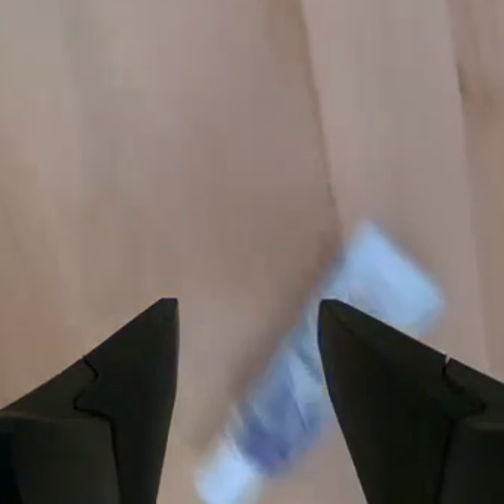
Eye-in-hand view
**Question:** my fingertips and the white-and-blue toothpaste tube near x=298, y=385, less than 3 centimeters apart? True or false?
**Answer:** False.

